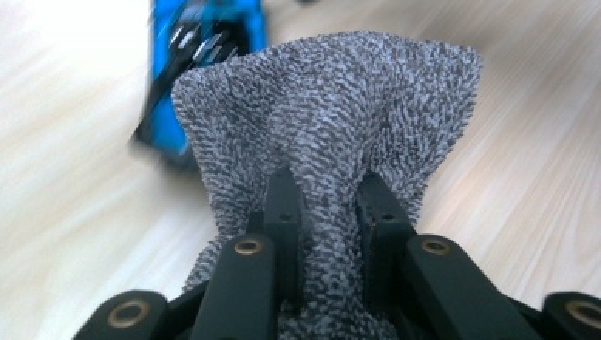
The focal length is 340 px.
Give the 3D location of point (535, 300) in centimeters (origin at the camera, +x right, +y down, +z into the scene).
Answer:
(11.6, 6.5, 16.8)

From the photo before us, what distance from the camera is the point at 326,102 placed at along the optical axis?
94 millimetres

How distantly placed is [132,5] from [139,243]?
0.164 metres

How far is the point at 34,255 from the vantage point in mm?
151

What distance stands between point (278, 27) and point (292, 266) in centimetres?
19.4

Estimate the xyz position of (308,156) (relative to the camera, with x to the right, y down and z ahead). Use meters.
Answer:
(0.002, -0.003, 0.088)

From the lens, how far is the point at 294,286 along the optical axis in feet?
0.249

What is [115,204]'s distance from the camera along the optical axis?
0.165m

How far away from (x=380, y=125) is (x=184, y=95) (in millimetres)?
60

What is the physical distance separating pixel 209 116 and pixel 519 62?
9.22 inches

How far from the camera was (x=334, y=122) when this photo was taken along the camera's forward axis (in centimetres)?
9.2

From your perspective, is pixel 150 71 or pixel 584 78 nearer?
pixel 150 71

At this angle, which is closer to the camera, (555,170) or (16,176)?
(16,176)

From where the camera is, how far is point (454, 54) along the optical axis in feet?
0.390

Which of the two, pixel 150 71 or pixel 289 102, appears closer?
pixel 289 102

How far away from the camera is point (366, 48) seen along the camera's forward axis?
107 millimetres

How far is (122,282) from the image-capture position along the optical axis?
15.0 centimetres
